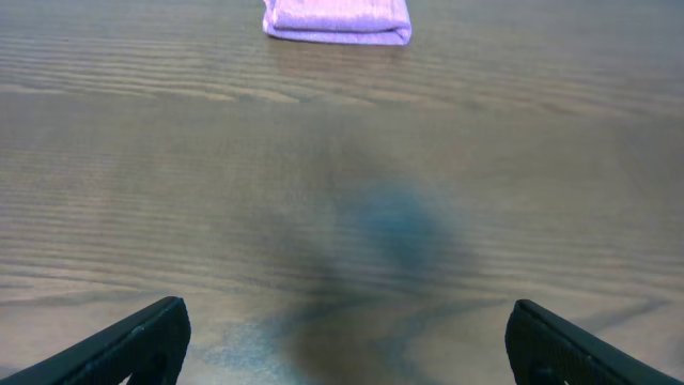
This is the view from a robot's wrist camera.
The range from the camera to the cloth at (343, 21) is 13.8 inches.
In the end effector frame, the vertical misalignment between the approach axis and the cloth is 2.9 inches up.
